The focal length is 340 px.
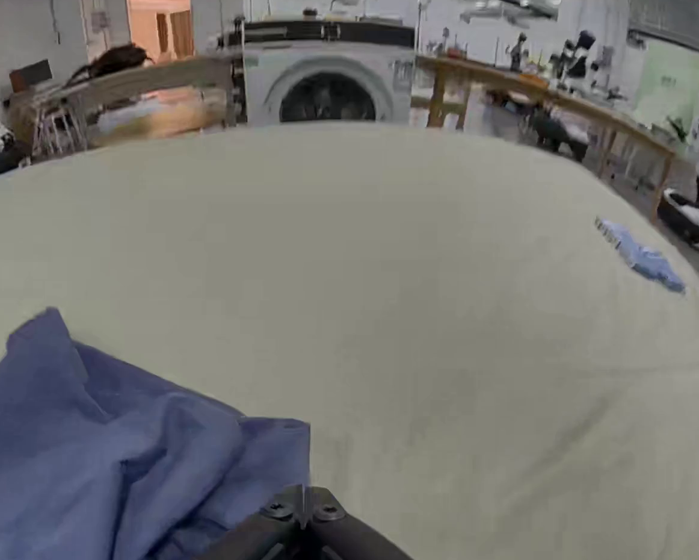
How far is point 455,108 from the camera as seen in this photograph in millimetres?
2053

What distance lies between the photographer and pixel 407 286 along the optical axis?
0.913ft

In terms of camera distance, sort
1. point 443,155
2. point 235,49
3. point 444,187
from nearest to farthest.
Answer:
point 444,187 < point 443,155 < point 235,49

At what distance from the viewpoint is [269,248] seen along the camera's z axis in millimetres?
307

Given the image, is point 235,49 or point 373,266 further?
point 235,49

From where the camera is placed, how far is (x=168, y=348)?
205 mm

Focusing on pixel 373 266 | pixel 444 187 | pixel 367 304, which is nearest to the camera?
pixel 367 304

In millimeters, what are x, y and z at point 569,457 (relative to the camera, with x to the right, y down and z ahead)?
(144, 102, 168)

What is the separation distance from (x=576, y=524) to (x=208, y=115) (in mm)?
1738

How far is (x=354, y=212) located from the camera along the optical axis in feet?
1.22

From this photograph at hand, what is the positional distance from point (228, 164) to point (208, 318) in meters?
0.34

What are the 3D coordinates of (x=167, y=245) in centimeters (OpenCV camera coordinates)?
(-17.6, -3.9, 30.3)

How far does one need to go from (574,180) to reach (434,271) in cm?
59.7

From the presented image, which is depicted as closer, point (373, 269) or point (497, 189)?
point (373, 269)

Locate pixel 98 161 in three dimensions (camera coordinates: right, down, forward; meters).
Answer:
(-0.503, -0.274, 0.562)

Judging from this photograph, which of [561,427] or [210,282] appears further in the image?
[210,282]

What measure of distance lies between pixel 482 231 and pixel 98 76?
157.6 cm

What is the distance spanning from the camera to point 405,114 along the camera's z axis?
118.8 centimetres

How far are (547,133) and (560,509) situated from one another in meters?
4.14

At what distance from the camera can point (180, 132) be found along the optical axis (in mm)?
1219

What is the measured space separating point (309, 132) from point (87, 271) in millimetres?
509

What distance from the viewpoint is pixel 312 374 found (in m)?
0.20

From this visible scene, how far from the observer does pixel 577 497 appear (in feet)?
0.48
